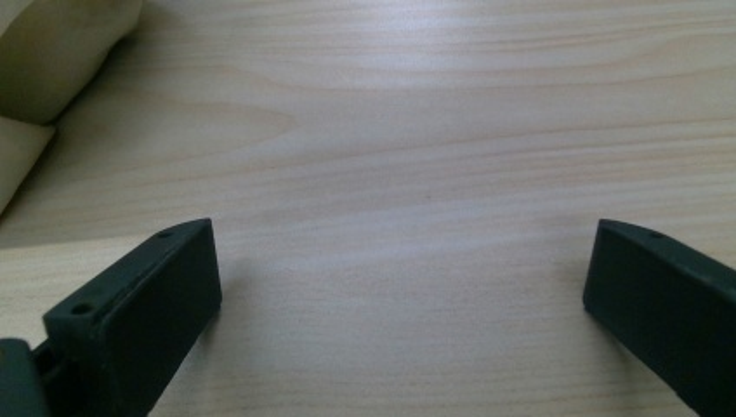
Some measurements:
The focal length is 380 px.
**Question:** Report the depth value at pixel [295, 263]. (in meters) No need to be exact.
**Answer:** About 0.10 m

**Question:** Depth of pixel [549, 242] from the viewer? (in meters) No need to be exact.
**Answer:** About 0.10 m

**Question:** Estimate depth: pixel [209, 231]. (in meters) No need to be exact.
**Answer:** About 0.08 m

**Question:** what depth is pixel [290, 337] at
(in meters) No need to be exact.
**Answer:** About 0.09 m

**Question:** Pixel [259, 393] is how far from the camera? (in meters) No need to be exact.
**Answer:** About 0.09 m

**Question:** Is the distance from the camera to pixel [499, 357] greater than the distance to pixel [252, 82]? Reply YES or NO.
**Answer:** NO

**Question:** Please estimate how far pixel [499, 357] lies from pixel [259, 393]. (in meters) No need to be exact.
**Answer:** About 0.06 m

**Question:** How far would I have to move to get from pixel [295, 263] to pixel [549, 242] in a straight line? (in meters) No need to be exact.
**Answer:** About 0.07 m

